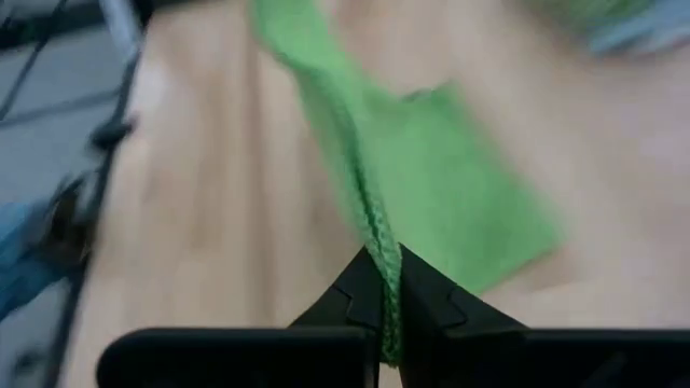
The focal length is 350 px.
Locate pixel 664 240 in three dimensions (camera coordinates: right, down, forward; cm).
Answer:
(23.3, 3.2, 25.4)

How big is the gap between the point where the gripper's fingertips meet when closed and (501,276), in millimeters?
189

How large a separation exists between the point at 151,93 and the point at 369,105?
299 mm

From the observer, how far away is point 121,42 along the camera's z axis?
517 mm

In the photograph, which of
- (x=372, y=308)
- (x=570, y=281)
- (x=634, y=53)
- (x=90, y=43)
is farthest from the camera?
(x=90, y=43)

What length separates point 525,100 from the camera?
34.5 cm

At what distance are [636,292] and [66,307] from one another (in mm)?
461

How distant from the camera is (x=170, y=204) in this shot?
13.97 inches

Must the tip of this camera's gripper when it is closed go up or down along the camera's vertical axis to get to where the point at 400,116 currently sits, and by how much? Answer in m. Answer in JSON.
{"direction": "up", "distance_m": 0.101}

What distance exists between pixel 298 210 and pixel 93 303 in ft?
0.659

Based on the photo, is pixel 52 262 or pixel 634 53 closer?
pixel 52 262

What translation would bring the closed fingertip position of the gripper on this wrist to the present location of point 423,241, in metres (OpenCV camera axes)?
(0.051, 0.017, 0.174)

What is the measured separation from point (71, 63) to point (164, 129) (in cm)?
27.0

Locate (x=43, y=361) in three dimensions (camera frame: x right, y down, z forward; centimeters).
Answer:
(-25.4, 13.7, 29.1)

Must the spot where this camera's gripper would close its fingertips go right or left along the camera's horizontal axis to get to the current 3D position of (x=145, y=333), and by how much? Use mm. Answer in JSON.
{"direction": "left", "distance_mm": 31}

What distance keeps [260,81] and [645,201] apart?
40.5 cm

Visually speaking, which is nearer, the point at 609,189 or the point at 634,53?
the point at 609,189

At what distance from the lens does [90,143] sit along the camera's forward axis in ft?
1.384

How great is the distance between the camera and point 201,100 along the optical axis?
1.426 feet

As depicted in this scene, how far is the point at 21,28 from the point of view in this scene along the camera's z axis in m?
0.570

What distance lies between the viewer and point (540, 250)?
26.5 centimetres

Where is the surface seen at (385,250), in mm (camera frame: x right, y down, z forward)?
(10, 14, 95)

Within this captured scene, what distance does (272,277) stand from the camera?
0.294m

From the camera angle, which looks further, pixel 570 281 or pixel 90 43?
pixel 90 43

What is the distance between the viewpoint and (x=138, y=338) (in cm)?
3.5

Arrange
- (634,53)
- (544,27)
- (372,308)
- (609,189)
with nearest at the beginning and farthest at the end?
(372,308), (609,189), (634,53), (544,27)

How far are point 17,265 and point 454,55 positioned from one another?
1.546 feet
